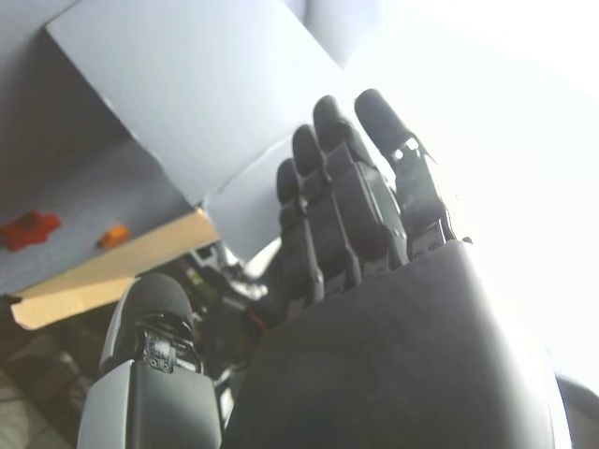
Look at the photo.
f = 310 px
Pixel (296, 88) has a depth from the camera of 21.8 cm.
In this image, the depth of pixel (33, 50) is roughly 21.0 cm.
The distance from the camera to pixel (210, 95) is 21.0 cm.
